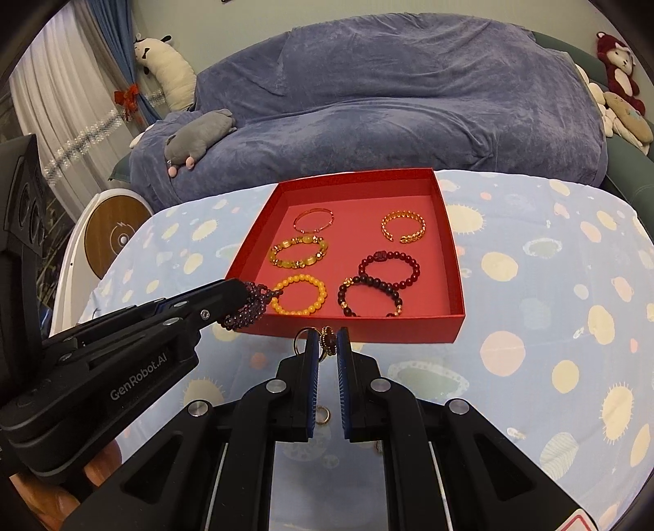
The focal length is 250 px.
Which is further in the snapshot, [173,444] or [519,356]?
[519,356]

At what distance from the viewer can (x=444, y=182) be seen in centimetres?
36.5

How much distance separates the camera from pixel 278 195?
1.269 feet

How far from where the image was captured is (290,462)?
17.4cm

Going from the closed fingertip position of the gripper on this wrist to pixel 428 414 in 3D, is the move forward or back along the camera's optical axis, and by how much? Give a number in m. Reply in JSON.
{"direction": "back", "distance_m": 0.060}

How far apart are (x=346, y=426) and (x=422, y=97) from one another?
1.214 metres

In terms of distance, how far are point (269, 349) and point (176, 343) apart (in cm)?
18.8

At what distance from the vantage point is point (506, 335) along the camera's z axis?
19.5cm

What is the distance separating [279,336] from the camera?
0.857ft

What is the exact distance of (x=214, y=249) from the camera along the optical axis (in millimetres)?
400

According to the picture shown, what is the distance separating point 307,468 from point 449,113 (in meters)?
1.008

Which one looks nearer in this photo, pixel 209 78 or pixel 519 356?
pixel 519 356

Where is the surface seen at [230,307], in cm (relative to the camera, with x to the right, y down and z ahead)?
(-5.4, 1.8, 13.3)

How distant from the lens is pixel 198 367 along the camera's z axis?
0.258 m

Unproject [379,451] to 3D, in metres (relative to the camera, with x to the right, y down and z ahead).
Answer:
(0.042, 0.143, 0.167)

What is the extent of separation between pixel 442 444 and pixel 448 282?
209 millimetres

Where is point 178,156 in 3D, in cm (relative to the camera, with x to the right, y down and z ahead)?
(-70.9, -56.1, 95.1)

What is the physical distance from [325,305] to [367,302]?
46 millimetres

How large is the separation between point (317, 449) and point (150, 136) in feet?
5.020

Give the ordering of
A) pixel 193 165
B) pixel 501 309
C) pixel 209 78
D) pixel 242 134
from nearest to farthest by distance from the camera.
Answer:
pixel 501 309
pixel 193 165
pixel 242 134
pixel 209 78

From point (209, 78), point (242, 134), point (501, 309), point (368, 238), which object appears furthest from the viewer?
point (209, 78)

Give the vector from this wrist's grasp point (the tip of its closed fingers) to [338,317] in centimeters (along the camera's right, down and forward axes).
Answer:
(0.7, -0.2, 7.2)

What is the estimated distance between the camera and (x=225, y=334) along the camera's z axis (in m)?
0.280

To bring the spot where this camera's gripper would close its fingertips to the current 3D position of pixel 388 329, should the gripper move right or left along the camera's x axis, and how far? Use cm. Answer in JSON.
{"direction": "right", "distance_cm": 4.9}

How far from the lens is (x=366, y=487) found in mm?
148

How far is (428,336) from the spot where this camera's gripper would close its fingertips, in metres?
0.115

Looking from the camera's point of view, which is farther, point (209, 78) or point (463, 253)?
point (209, 78)
